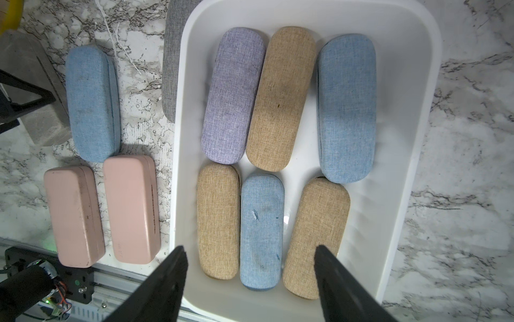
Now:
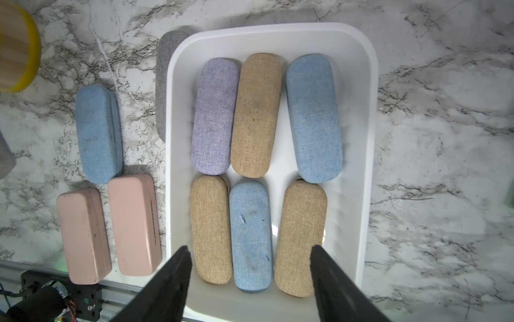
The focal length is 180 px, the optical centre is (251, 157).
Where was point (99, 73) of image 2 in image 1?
[95, 33]
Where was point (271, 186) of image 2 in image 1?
[287, 180]
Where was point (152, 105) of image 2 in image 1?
[157, 77]
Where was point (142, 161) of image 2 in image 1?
[143, 140]
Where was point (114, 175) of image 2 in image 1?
[111, 154]
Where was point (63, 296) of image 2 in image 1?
[52, 277]
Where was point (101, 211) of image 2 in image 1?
[94, 191]
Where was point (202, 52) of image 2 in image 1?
[224, 17]
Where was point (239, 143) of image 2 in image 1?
[259, 131]
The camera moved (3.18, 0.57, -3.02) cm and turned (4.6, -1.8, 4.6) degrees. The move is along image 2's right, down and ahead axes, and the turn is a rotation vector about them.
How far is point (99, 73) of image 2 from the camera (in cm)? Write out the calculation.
In image 1: (95, 33)
Lens distortion: small, but non-square pixels can throw off triangulation
Depth by eye ≈ 33.7 cm
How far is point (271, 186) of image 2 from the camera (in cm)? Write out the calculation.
In image 1: (287, 180)
Lens distortion: small
Corrected for the turn = (287, 180) rotated by (-4.6, 1.8, -4.6) degrees = (296, 192)
Shift in x = 296 − 271 = 25 px
Pixels from centre = 296 − 251 = 45 px
Depth = (focal length × move right − pixels from centre × move ahead) / shift = (180 × 3.18 − 45 × (-3.02)) / 25 = (572.4 − (-135.9)) / 25 = 708.3 / 25 = 28.3 cm
